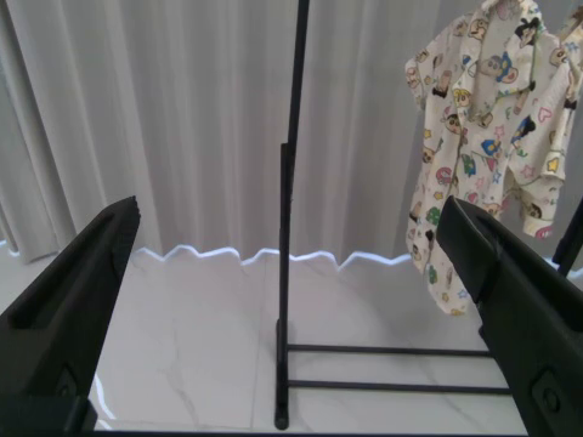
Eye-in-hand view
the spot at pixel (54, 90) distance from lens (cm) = 131.2
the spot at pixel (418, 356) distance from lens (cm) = 132.2
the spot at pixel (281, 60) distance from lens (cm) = 136.8
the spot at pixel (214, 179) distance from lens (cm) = 158.5
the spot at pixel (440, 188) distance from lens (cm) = 98.8
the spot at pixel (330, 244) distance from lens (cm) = 175.4
